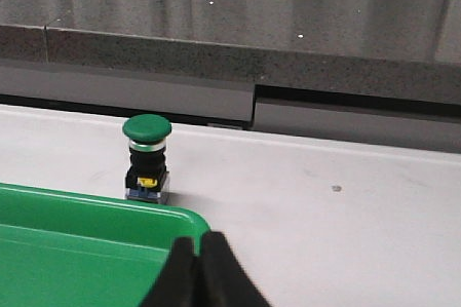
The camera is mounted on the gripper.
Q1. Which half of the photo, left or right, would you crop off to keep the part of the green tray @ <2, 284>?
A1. right

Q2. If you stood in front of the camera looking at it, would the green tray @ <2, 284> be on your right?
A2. yes

